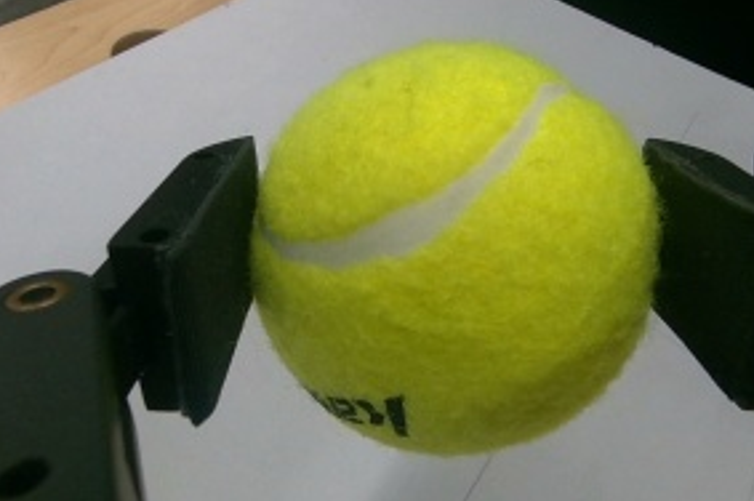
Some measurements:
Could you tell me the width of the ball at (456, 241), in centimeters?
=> Approx. 5.4 cm.
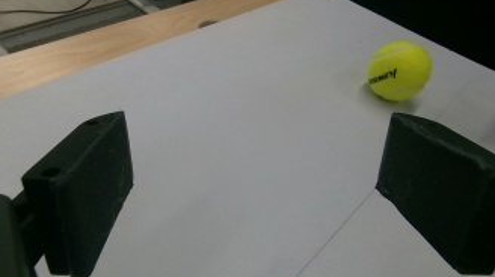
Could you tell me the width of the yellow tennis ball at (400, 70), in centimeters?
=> Approx. 6.3 cm.
